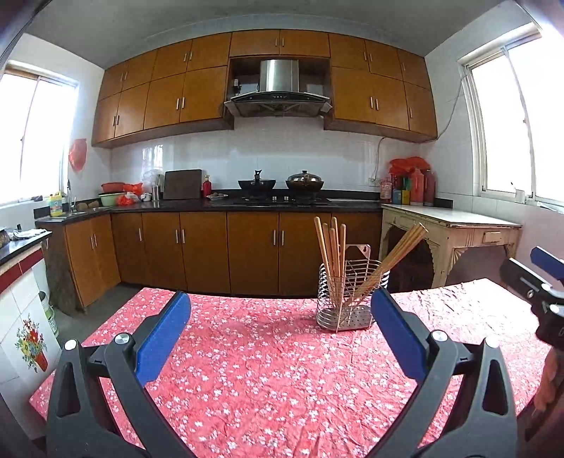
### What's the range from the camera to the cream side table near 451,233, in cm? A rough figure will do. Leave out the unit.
74

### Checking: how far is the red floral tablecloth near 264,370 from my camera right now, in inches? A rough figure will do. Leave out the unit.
12

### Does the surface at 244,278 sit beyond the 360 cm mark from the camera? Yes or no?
No

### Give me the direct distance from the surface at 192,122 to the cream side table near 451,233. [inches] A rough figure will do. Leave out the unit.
78

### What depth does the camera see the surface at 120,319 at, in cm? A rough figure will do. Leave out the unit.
37

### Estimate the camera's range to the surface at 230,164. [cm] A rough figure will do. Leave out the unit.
202

